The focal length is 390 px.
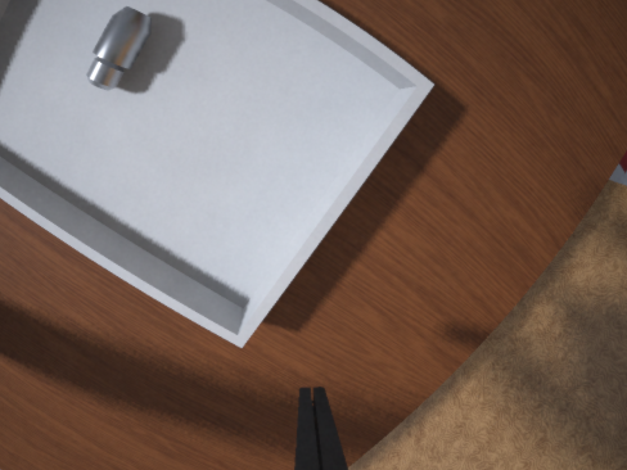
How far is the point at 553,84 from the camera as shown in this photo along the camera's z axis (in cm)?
18.4

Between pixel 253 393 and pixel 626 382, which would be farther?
pixel 626 382

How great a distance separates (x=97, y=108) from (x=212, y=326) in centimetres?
12.9

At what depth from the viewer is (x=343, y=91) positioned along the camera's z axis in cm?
18.0

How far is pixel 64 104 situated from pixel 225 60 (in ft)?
0.297

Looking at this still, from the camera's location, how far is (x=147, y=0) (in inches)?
6.20

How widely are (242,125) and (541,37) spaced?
0.175m

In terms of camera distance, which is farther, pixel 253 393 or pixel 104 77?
pixel 253 393

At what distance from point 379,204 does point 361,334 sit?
0.261 feet

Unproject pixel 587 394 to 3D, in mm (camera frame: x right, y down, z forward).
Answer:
(326, 177, 347)

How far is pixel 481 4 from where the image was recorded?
170 mm

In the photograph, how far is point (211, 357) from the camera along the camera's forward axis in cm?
22.6

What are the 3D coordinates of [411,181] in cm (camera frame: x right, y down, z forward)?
(5.2, -2.8, 19.9)

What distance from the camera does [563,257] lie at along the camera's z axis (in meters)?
0.506

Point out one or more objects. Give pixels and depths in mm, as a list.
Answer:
- tray (183,127): 180 mm
- plug (118,46): 146 mm

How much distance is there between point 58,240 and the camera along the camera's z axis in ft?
0.642

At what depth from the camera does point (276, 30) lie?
0.168m
